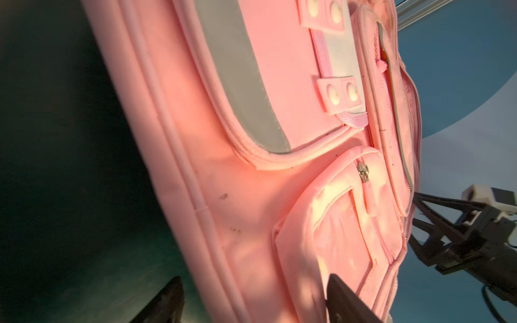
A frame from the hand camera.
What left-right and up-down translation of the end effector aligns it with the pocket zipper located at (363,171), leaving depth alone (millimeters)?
right: 97, then up: 11
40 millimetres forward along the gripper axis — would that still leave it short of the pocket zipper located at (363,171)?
Yes.
